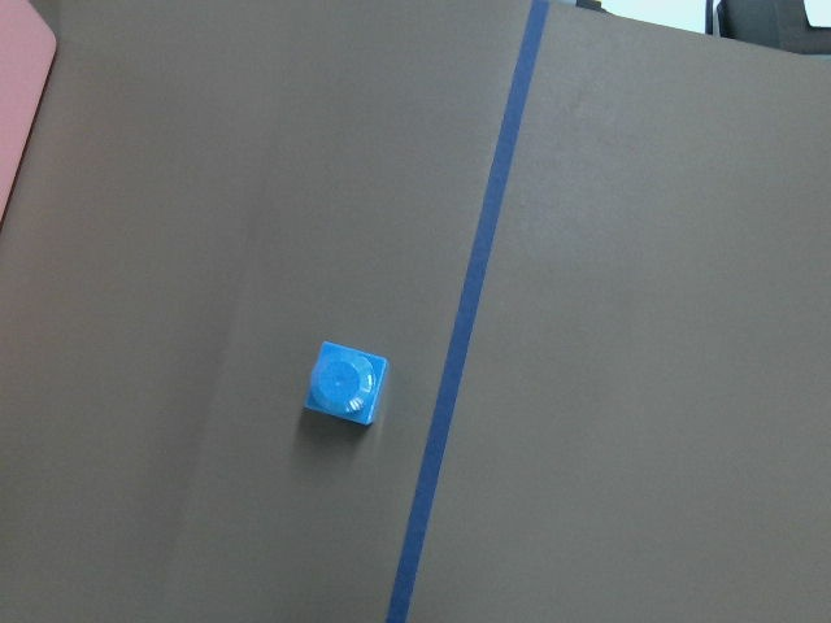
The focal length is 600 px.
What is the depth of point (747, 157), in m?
0.33
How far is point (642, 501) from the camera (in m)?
0.30
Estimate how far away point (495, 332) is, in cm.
31.7
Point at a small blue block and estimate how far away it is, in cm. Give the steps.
Location: (347, 375)
Edge pixels: (336, 417), (355, 351)
Apparent span = √((355 − 336)² + (417 − 351)²) = 69 px
True span ≈ 3.0 cm
Depth = focal length × true span / apparent span = 600 × 3.0 / 69 = 26.1 cm
